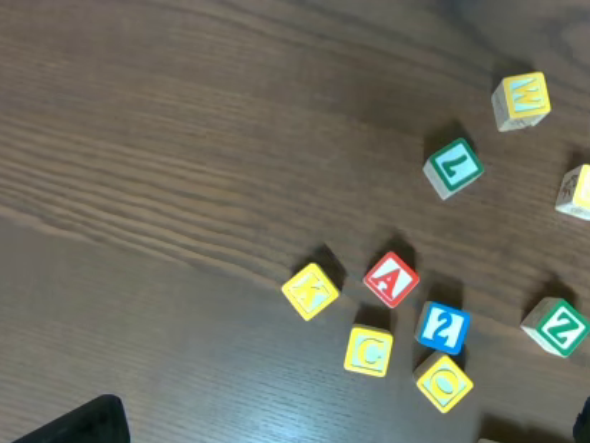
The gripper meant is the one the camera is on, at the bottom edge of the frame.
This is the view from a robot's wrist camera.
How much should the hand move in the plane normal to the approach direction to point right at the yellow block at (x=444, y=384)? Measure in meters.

Move 0.068 m right and 0.148 m down.

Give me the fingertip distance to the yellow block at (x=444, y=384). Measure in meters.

Something like 0.242 m.

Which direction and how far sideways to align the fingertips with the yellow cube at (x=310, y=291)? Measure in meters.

Best guess: 0.026 m left.

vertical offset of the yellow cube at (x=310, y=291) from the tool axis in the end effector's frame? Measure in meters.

It's 0.092 m down.

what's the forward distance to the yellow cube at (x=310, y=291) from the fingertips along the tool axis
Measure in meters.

0.212 m forward.

